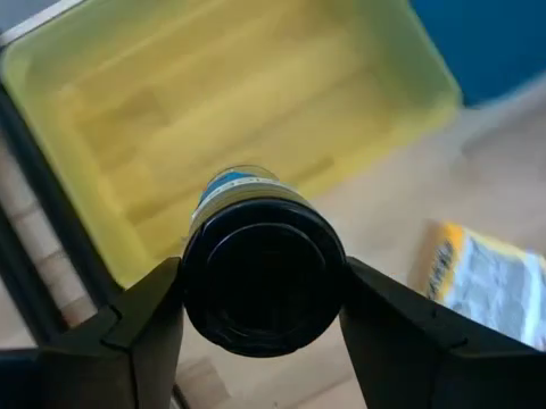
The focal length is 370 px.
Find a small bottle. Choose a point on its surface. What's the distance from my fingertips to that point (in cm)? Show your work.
Where the fingertips would meet: at (262, 272), depth ≈ 11.0 cm
Small bottle: at (258, 260), depth ≈ 9.1 cm
Ahead = object depth − fingertip depth = 9.1 − 11.0 = -1.9 cm
Right of the fingertips ≈ -0.3 cm
Down from the fingertips ≈ -0.6 cm
Straight-line distance = √(ahead² + right² + down²) = √((-1.9)² + (-0.3)² + (-0.6)²) = 2.0 cm
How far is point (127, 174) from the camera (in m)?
0.303
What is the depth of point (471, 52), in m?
0.300
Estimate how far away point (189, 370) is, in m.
0.299
